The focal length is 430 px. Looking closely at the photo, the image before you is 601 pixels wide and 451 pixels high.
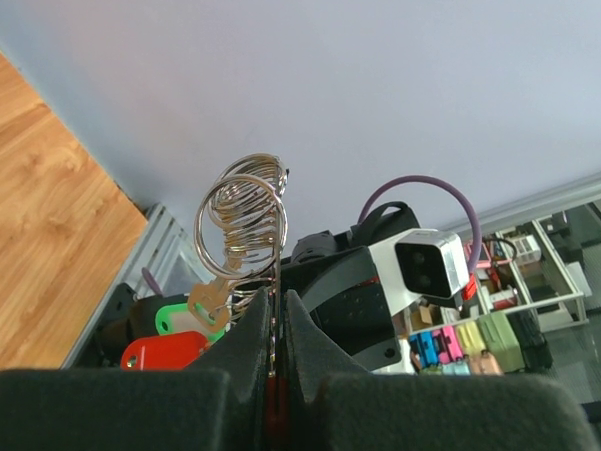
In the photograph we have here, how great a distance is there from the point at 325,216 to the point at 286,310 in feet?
2.411

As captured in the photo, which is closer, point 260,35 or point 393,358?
point 393,358

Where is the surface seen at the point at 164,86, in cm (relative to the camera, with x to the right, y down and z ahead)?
(-22.4, -22.8, 70.1)

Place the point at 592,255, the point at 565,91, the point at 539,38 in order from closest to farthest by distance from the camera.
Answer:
1. the point at 539,38
2. the point at 565,91
3. the point at 592,255

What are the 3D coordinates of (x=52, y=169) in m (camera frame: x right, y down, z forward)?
(-0.377, -0.085, 0.635)

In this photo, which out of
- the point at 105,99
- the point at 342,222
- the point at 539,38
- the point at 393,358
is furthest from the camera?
the point at 342,222

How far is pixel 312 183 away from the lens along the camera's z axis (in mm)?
799

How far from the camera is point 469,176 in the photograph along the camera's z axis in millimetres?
772

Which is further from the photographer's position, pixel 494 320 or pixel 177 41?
pixel 494 320

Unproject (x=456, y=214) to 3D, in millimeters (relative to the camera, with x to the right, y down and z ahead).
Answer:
(291, -20, 822)

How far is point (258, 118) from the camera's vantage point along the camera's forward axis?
2.381ft

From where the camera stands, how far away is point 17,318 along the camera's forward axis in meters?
0.508

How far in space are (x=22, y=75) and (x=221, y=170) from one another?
0.346m

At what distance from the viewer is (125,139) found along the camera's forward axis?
76.6cm

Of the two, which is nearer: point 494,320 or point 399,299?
point 399,299

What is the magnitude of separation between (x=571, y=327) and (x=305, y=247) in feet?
15.196

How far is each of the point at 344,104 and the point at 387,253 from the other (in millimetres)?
436

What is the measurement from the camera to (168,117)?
2.410ft

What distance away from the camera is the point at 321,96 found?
2.288 ft

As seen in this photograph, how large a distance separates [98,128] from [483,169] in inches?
26.75

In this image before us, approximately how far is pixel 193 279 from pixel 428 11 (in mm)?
619

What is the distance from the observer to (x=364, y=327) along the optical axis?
0.315 metres

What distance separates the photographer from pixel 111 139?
0.766 meters
